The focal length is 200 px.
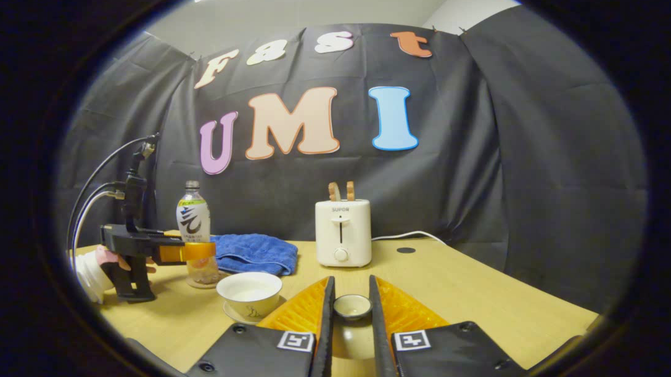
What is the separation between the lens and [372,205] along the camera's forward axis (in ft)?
2.485

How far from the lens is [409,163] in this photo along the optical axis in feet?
2.435

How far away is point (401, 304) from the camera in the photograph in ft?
0.300

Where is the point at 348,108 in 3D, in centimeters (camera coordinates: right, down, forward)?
(5.0, -38.5, 77.3)

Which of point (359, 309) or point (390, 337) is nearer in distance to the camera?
point (390, 337)

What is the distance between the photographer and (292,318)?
0.268ft

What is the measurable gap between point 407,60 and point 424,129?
1.475 feet

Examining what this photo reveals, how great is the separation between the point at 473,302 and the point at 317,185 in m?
0.682

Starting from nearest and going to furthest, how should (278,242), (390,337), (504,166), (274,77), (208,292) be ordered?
(390,337) < (208,292) < (278,242) < (504,166) < (274,77)

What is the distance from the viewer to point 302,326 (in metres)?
0.075

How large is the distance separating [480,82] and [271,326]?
122.1 centimetres

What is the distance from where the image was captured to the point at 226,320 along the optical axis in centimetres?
19.1

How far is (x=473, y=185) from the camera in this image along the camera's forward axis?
708 mm

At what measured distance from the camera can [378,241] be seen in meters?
0.735

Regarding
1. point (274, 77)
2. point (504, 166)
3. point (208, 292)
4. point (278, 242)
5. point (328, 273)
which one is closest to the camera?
point (208, 292)

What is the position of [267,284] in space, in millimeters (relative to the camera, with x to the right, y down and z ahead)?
(-106, 161, 250)

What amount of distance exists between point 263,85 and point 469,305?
1.133m

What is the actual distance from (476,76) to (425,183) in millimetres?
766

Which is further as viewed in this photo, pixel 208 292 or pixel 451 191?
pixel 451 191

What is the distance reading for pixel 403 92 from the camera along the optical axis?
0.746m

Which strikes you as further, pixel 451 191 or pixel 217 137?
pixel 217 137

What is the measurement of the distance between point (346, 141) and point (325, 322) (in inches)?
29.90

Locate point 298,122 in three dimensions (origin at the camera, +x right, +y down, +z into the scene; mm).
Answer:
(-160, -312, 777)
